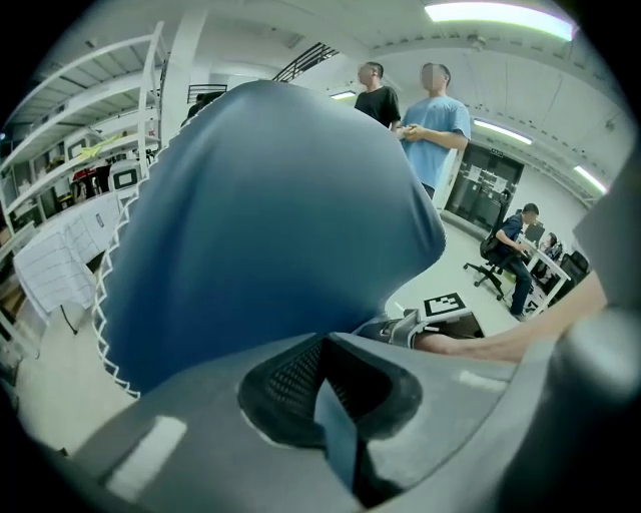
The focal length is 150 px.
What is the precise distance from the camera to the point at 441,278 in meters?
1.443

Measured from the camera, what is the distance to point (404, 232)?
23.4 centimetres

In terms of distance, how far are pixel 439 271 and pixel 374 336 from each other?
1.843 meters

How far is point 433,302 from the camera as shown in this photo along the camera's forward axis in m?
0.187

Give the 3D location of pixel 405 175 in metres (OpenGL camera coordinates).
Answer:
(0.130, 0.132, -0.207)

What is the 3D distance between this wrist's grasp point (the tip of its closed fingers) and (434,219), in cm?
27.3

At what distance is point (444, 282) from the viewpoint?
1.396 meters

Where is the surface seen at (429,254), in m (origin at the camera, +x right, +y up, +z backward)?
(0.218, 0.007, -0.275)

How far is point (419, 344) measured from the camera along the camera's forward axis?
0.151 metres

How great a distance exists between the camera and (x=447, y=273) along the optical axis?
152.9cm

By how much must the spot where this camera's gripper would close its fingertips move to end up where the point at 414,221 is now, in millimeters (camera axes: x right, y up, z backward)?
(151, 118, -129)

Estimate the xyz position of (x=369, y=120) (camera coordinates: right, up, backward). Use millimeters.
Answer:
(58, 174, -147)

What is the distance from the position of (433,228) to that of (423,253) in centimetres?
5.4

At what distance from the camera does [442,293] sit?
4.161 feet

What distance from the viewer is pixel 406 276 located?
0.973 feet

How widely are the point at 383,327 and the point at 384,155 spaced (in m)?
0.252

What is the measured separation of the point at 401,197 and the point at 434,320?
179 millimetres

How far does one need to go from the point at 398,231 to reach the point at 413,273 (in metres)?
0.129

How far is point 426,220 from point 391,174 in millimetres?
120

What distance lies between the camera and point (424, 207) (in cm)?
23.6
